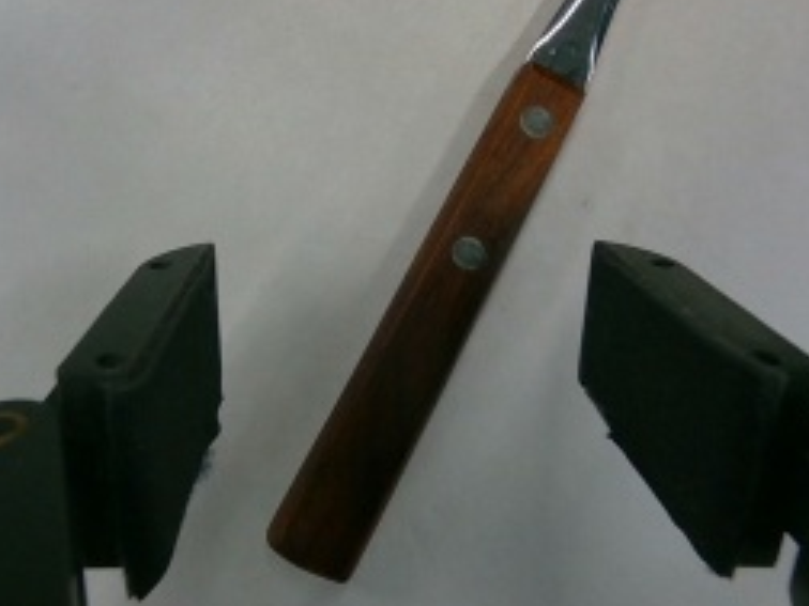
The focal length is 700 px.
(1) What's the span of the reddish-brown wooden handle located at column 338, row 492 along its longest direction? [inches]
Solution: Probably 3.8 in.
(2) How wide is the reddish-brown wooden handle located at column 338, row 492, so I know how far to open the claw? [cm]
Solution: It measures about 1.4 cm.
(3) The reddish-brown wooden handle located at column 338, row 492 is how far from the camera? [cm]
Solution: About 12.0 cm.
